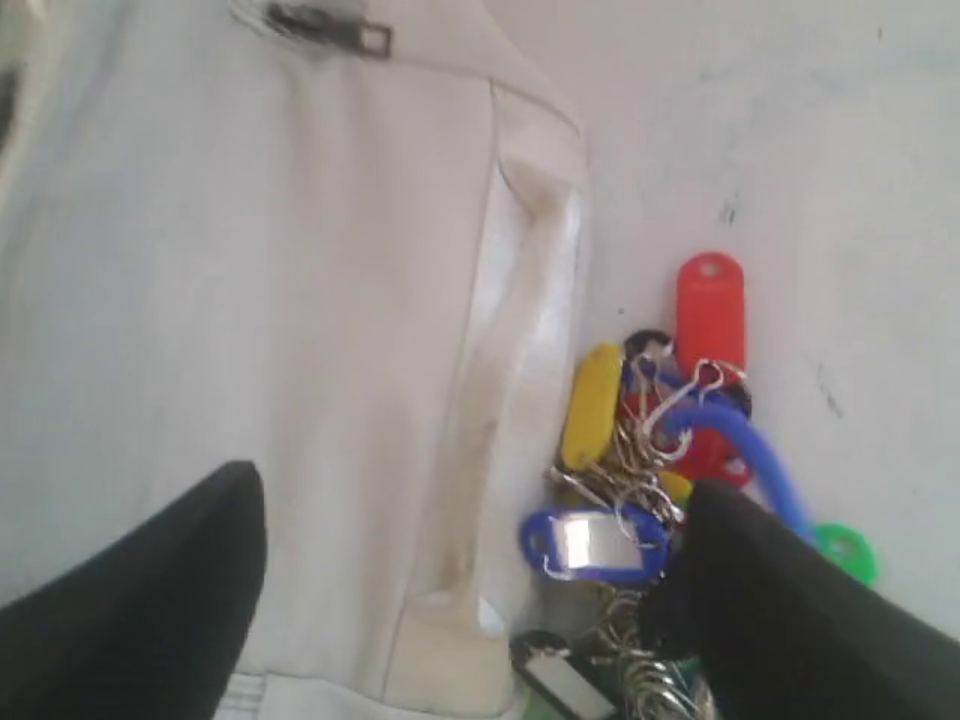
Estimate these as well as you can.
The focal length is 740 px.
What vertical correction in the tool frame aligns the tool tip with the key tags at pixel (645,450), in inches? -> down 1.6 inches
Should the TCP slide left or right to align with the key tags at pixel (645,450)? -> right
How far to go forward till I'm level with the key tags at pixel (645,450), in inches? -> approx. 3.7 inches
